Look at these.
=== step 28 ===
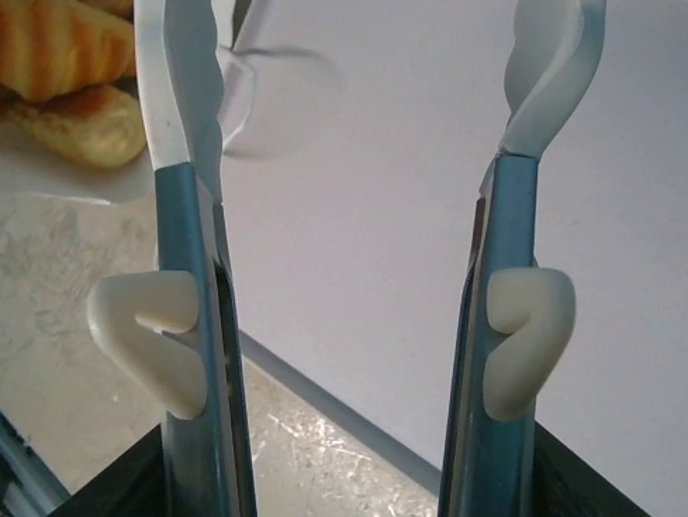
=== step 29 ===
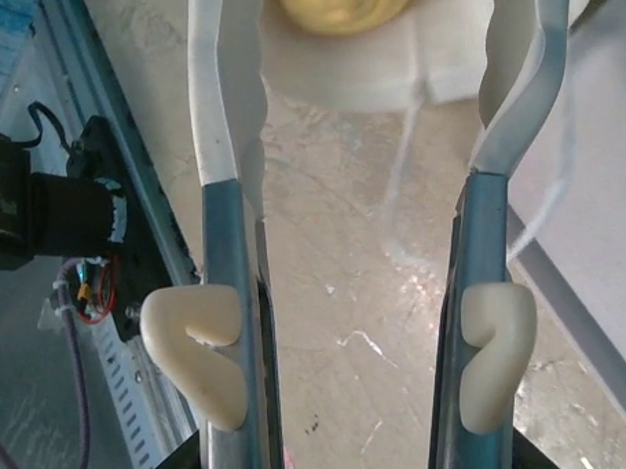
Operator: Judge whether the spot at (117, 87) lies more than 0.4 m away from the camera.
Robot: Yes
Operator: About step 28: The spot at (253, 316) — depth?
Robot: 0.354 m
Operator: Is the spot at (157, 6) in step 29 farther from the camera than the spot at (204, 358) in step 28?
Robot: Yes
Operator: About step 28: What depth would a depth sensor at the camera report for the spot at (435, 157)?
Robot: 0.303 m
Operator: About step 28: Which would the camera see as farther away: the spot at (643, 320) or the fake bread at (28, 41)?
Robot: The fake bread at (28, 41)
